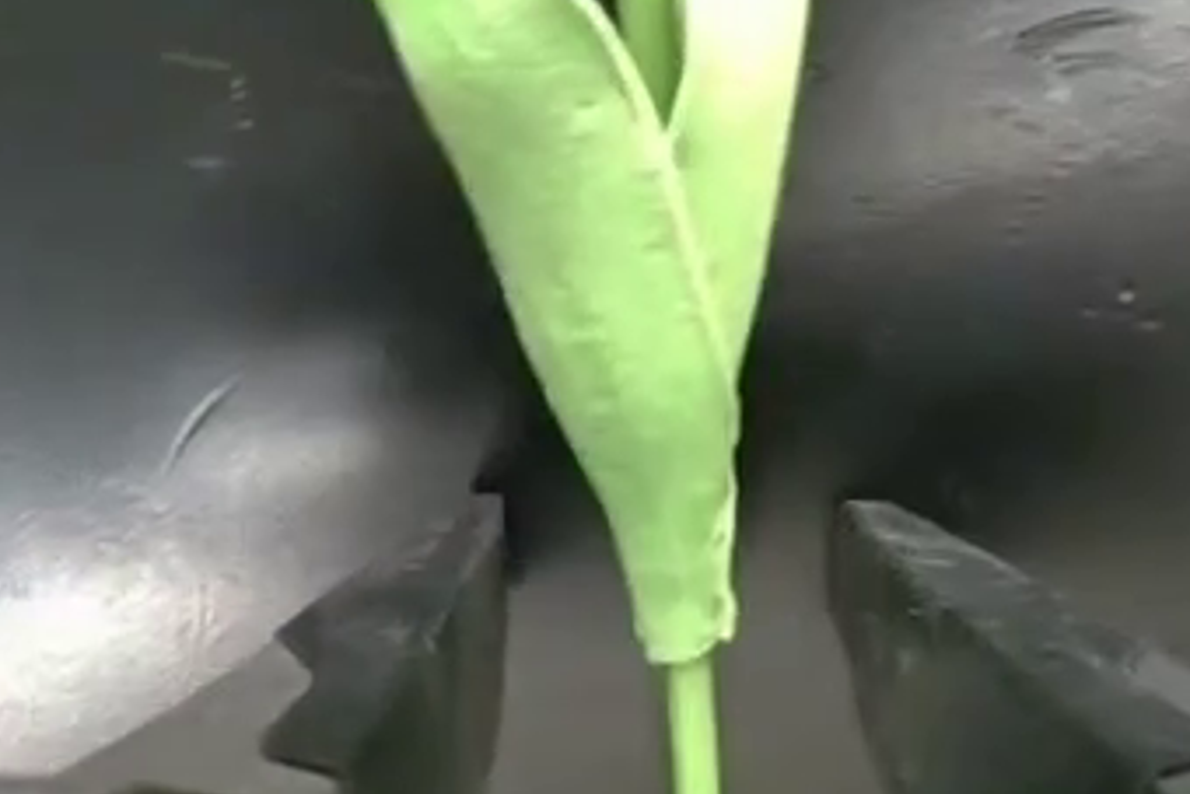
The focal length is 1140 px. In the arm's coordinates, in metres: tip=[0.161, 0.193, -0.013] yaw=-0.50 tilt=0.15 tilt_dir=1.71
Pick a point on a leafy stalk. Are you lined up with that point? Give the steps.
Leafy stalk: pixel (666, 316)
Going straight down, the gripper lands at: (692, 553)
Gap right in the picture ~ -0.002 m
Gap up in the picture ~ 0.026 m
Picture right, in the arm's axes = (cos(yaw), sin(yaw)) = (cos(-0.50), sin(-0.50)) = (0.878, -0.479)
Picture up, in the arm's axes = (-sin(yaw), cos(yaw)) = (0.479, 0.878)
Move = gap right * picture right + gap up * picture up = -0.002 * (0.878, -0.479) + 0.026 * (0.479, 0.878) = (0.011, 0.024) m
Goal = tip + move = (0.161, 0.193) + (0.011, 0.024) = (0.172, 0.217) m
Length of the move = sqrt(0.011**2 + 0.024**2) = 0.026 m
Lined up (within 0.02 m)? 0.026 >= 0.02, so no
